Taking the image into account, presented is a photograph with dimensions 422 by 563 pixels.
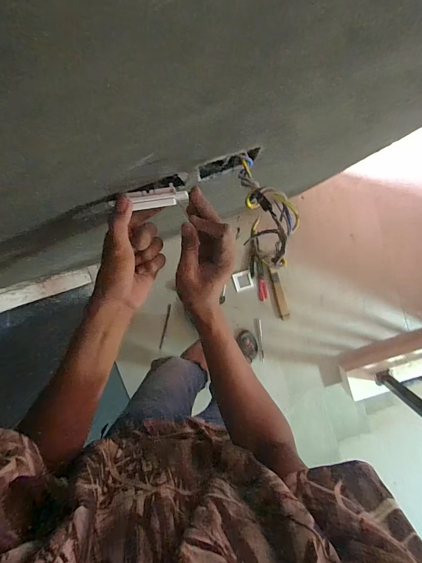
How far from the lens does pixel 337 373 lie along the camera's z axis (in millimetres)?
1487

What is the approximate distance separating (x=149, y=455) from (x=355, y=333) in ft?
4.22

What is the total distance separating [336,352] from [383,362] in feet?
0.64

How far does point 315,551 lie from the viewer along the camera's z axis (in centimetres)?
25.4

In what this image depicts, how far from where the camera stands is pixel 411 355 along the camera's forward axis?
1358mm

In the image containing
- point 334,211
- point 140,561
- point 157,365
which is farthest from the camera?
point 334,211

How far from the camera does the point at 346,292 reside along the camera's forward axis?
1.48 m

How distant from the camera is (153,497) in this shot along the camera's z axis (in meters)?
0.34

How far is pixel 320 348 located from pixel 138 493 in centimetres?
126.5

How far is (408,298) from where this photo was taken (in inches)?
56.09

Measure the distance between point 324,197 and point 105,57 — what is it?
111.4cm

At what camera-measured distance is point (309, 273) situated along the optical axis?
4.874 ft

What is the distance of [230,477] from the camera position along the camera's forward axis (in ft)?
1.34

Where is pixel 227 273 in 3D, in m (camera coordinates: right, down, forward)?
(0.021, -0.010, 0.393)

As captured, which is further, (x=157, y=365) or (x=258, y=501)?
(x=157, y=365)

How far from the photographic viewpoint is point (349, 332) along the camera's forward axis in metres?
1.48

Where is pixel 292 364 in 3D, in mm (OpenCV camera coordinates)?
(371, 379, 1445)

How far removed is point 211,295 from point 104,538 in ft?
0.87

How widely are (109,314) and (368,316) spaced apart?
4.559ft

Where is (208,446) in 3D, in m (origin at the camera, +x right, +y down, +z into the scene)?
(-0.005, 0.268, 0.516)

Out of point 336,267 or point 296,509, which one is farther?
point 336,267

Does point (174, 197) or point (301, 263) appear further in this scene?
point (301, 263)

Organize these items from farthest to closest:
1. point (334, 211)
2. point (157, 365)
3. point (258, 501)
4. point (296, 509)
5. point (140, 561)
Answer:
point (334, 211) > point (157, 365) > point (258, 501) > point (296, 509) > point (140, 561)
